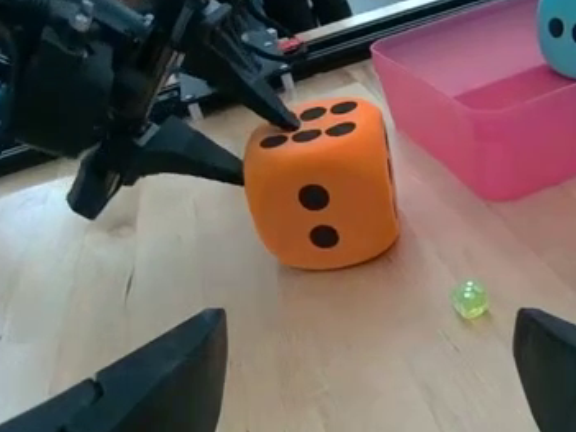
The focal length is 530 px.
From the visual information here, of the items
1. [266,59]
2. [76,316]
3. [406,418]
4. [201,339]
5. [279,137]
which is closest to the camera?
[201,339]

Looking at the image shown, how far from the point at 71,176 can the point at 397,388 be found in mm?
432

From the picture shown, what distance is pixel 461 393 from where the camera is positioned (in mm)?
228

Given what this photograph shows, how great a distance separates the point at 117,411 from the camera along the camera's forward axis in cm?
6.5

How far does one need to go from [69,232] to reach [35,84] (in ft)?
0.744

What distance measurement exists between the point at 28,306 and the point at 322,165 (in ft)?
0.786

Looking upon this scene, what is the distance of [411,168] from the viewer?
15.54 inches

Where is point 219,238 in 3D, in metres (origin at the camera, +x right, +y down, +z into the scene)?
(-0.049, 0.017, 0.387)

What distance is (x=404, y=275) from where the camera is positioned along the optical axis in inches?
11.86

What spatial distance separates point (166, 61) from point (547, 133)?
0.221 metres

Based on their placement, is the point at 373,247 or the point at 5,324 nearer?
the point at 373,247

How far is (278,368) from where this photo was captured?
10.64 inches

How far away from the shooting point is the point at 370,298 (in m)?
0.294

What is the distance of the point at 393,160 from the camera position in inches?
16.27

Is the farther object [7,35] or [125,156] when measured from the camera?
[125,156]

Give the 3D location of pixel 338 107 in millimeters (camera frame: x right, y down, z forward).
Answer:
(31, -64, 319)

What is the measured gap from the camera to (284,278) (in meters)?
0.330

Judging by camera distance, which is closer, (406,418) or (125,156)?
(406,418)

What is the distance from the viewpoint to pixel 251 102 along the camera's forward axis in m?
0.311

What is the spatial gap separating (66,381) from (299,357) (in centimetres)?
13.7

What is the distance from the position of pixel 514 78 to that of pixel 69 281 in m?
0.406

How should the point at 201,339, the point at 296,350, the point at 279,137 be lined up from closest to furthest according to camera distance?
the point at 201,339 → the point at 296,350 → the point at 279,137

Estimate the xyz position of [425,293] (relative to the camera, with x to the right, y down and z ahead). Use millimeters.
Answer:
(75, 42, 285)
